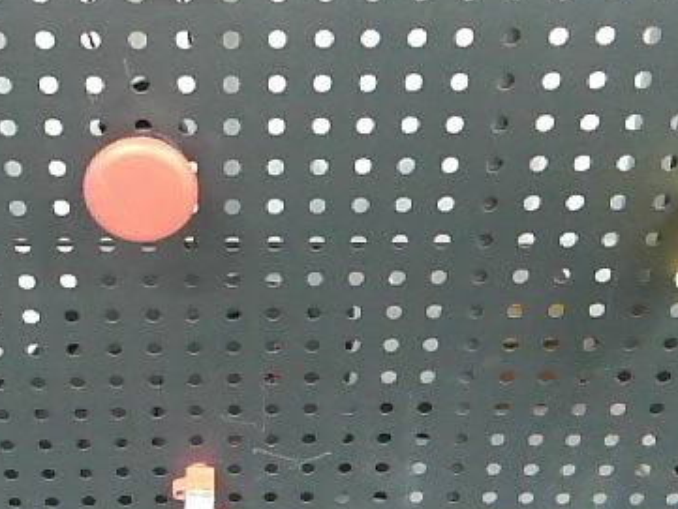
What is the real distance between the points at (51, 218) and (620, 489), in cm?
26.9
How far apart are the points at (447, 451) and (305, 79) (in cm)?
17.7
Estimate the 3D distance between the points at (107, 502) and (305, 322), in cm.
12.4
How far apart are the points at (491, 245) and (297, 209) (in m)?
0.07
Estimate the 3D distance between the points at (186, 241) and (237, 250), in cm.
1.9
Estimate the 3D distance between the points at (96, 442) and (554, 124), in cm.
22.2
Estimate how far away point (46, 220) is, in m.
0.34
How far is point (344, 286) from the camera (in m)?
0.36
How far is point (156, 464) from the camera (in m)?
0.39
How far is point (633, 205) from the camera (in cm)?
34.5
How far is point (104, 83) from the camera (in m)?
0.32
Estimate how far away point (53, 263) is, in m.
0.35
